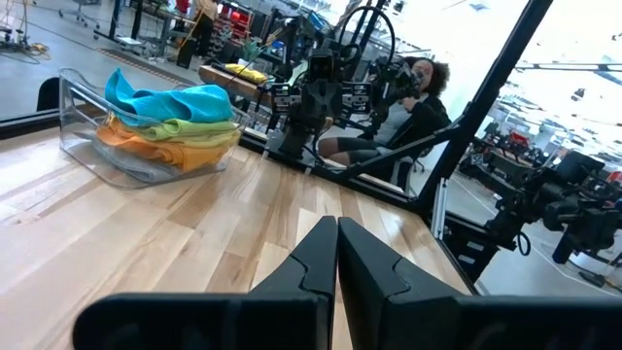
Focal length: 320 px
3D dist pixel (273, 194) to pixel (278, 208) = 1.9 inches.
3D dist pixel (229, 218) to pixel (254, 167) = 9.0 inches.
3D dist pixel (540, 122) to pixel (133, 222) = 200.4 inches.
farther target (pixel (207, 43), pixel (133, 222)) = Pixel (207, 43).
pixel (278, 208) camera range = 21.5 inches.
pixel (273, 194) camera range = 23.2 inches.
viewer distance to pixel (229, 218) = 18.0 inches.
